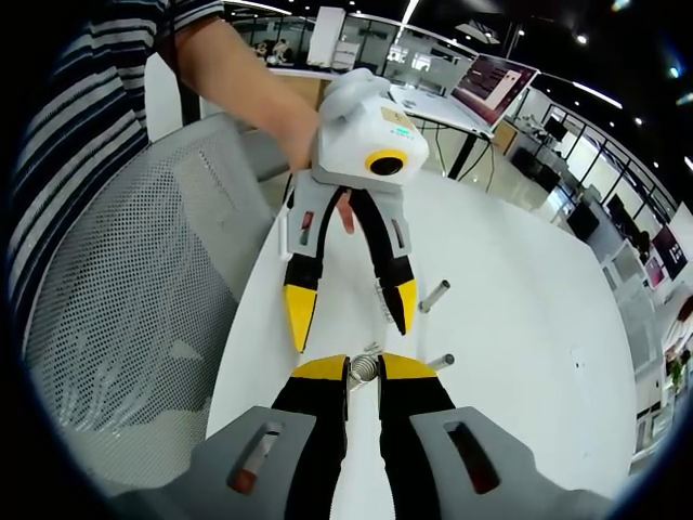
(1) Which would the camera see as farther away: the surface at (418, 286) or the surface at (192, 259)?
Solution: The surface at (418, 286)
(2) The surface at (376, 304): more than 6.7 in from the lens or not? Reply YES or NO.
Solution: YES
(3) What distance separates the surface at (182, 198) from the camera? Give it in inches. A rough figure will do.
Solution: 7 in
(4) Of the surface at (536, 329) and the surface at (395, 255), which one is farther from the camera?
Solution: The surface at (536, 329)
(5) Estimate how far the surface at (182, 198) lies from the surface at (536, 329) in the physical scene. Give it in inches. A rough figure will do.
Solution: 21 in
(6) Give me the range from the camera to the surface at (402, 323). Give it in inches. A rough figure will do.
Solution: 7 in
